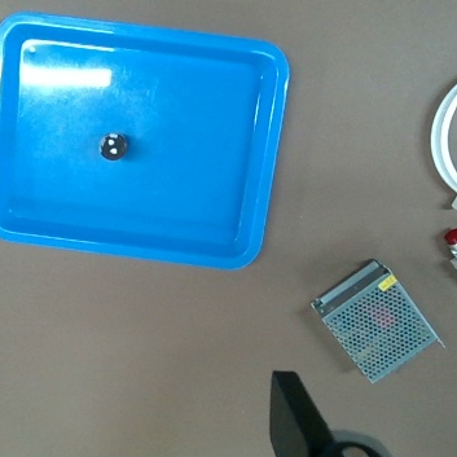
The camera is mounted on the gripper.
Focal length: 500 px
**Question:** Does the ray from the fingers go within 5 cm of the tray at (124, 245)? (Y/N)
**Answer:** Y

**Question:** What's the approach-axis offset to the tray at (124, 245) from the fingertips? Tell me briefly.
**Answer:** The along-axis distance from the fingertips to the tray at (124, 245) works out to 43.9 cm.

